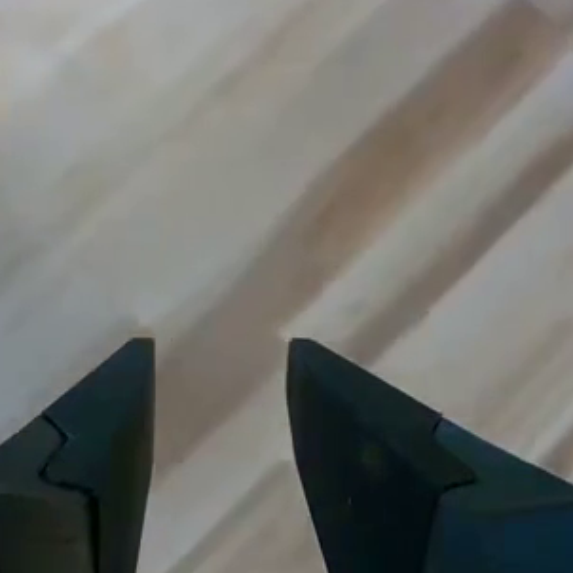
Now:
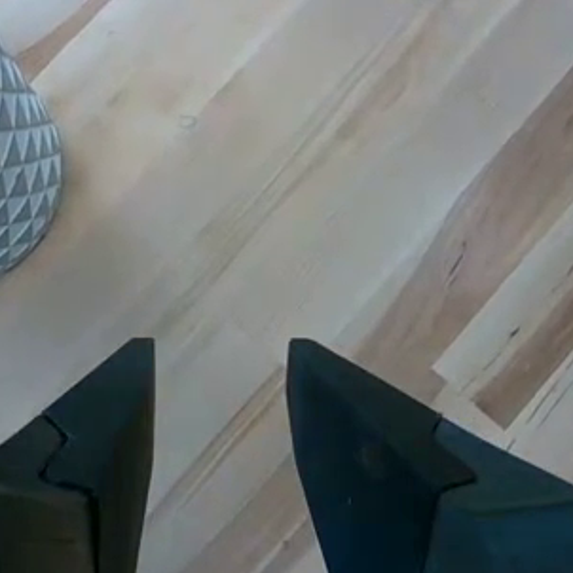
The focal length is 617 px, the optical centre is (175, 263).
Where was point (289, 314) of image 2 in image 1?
[146, 269]
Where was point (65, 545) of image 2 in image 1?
on the gripper
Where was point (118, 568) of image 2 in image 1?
on the gripper
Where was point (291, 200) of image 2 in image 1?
[161, 151]
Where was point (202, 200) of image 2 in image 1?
[69, 141]
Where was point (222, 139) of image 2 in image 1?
[99, 80]
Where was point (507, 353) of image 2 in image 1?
[352, 325]
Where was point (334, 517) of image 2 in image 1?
on the gripper
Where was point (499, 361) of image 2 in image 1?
[344, 331]
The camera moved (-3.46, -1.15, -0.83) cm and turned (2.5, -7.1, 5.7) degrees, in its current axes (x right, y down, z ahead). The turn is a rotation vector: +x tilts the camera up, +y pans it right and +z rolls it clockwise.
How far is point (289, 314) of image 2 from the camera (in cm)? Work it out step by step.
Same point in image 1: (146, 269)
Lens distortion: small
Corrected for the turn = (146, 269) rotated by (-2.5, 7.1, -5.7) degrees = (225, 295)
Shift in x = 225 - 289 = -64 px
Pixels from centre = 225 - 175 = 50 px
Depth = (focal length * move right - pixels from centre * move ahead) / shift = (617 * (-3.46) - 50 * (-0.83)) / (-64) = (-2134.82 - (-41.5)) / (-64) = -2093.32 / (-64) = 32.7 cm
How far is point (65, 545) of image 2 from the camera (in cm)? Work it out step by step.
Same point in image 1: it moves with the camera, so can't triangulate
Depth ~ 4.7 cm
